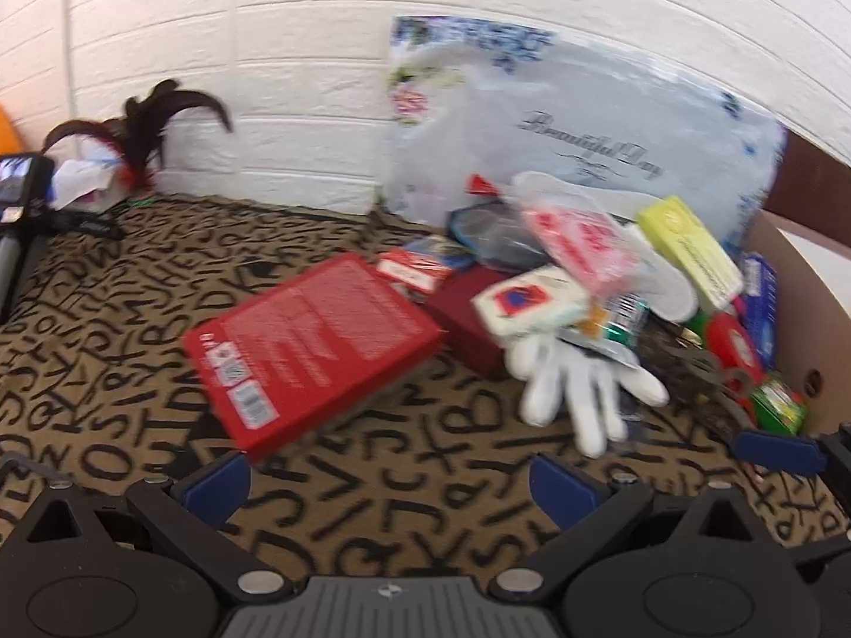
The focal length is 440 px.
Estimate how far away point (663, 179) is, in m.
0.40
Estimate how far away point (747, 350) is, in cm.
29.1
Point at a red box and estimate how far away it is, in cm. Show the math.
Pixel: (307, 344)
Endpoints: (210, 403), (402, 295)
Size in pixels = sqrt((402 - 210)^2 + (403 - 295)^2) = 220 px
True size: about 13.5 cm
Distance = focal length * true size / size in pixels = 440 * 13.5 / 220 = 27.0 cm
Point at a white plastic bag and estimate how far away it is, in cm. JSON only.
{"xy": [572, 131], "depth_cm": 40.6}
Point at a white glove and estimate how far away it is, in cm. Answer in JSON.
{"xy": [583, 385], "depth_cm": 27.6}
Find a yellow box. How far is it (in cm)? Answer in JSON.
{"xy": [690, 249], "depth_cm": 33.5}
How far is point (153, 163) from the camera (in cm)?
53.6
